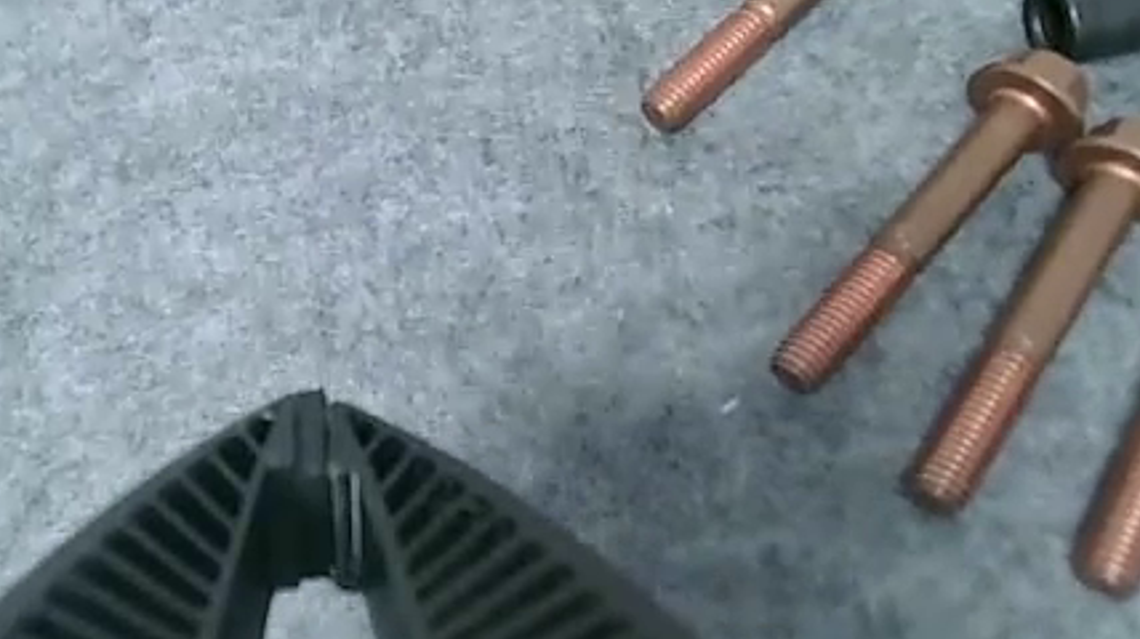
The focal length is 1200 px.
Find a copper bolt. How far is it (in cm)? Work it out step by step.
Location: (1029, 97)
Edge pixels: (780, 343), (1069, 63)
Size in pixels = √((1069 − 780)² + (343 − 63)²) = 402 px
Physical size ≈ 6.9 cm
Depth = focal length × physical size ÷ size in pixels = 1200 × 6.9 ÷ 402 = 20.6 cm
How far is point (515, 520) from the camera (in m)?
0.106
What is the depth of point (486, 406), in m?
0.210
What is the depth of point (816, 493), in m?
0.194
